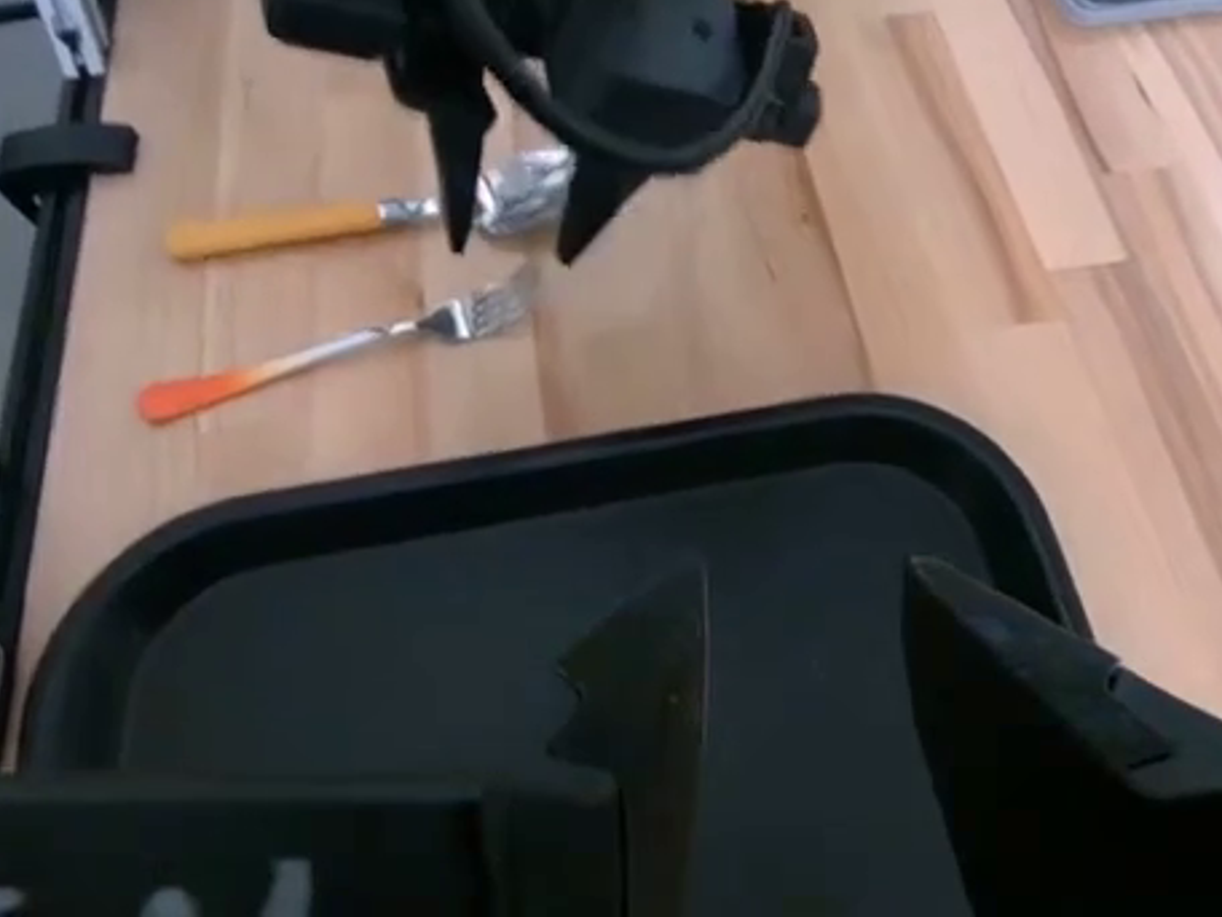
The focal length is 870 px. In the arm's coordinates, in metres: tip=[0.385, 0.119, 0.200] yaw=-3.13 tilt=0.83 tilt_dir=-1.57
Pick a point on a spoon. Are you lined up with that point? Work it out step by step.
Spoon: at (341, 221)
Spot straight below the gripper: (760, 774)
Gap right in the image ≈ -0.187 m
Gap up in the image ≈ 0.231 m
Image right, in the arm's axes = (cos(yaw), sin(yaw)) = (cos(-3.13), sin(-3.13)) = (-1.000, -0.012)
Image up, in the arm's axes = (-sin(yaw), cos(yaw)) = (0.012, -1.000)
Move = gap right × image right + gap up × image up = -0.187 × (-1.000, -0.012) + 0.231 × (0.012, -1.000) = (0.190, -0.229) m
Goal = tip + move = (0.385, 0.119) + (0.190, -0.229) = (0.575, -0.110) m
Length of the move = √(0.190² + (-0.229)²) = 0.298 m
Lined up (within 0.02 m)? 0.298 ≥ 0.02, so no
